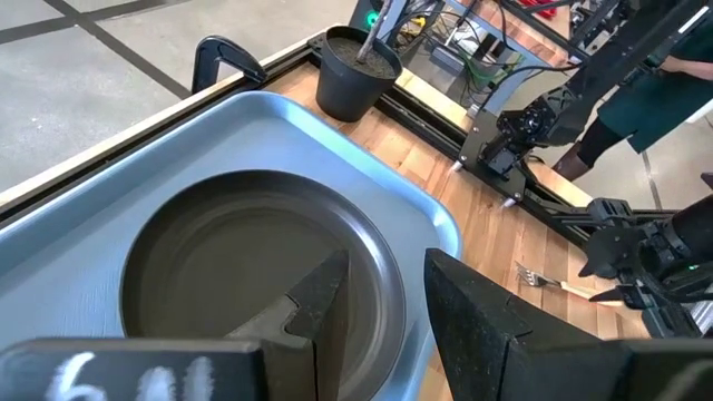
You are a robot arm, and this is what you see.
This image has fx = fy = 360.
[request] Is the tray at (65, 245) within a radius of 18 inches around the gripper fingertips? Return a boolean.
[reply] true
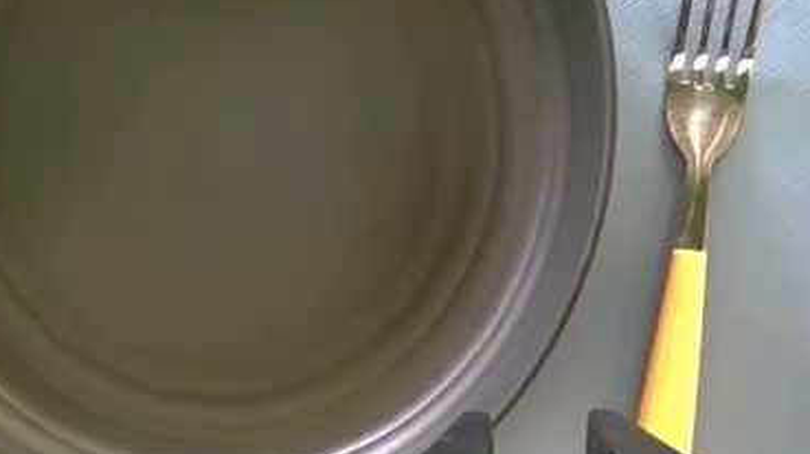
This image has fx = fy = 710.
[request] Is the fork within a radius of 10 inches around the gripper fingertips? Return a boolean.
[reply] true
